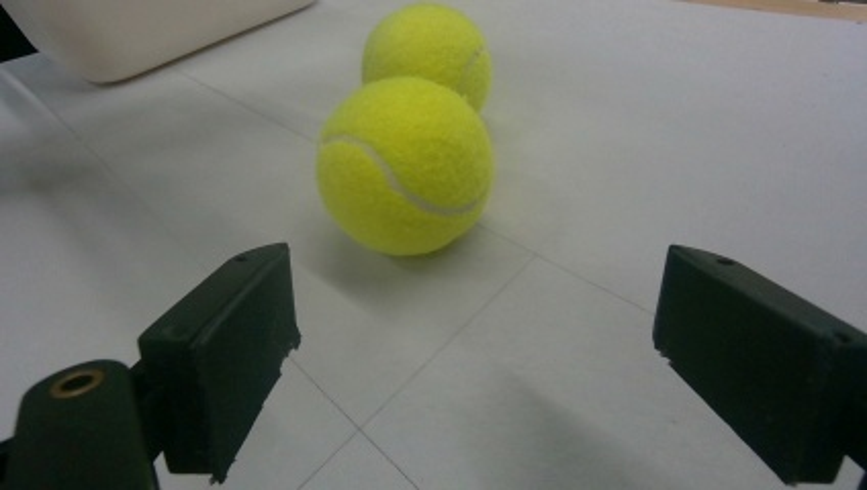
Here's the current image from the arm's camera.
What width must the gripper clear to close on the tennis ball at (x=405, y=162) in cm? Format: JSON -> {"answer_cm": 6.0}
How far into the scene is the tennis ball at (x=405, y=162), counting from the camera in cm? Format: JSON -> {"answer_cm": 14.0}
